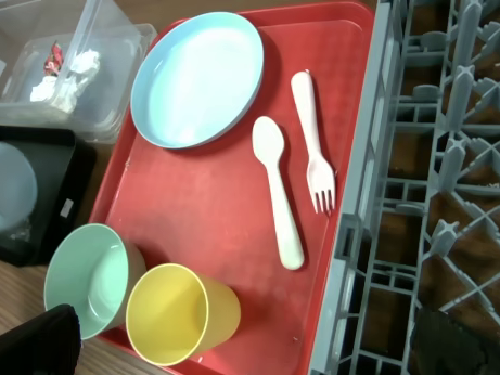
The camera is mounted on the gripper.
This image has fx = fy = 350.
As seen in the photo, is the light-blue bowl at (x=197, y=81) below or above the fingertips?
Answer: above
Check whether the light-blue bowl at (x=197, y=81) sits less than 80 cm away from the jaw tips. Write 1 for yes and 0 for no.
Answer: 1
